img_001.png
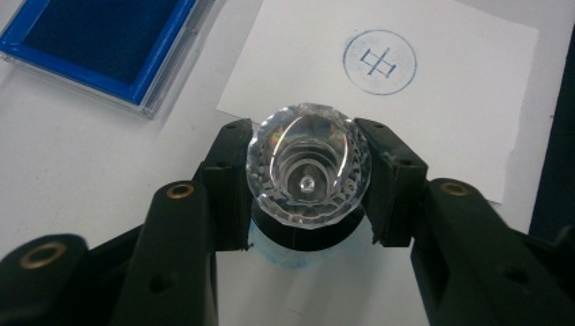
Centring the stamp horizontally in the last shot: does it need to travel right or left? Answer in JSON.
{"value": "left"}
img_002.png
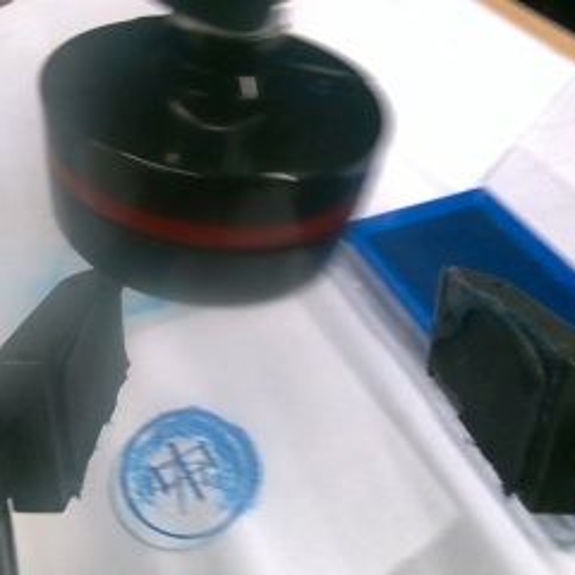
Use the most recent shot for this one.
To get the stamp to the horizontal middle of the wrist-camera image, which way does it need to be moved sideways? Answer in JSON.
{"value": "right"}
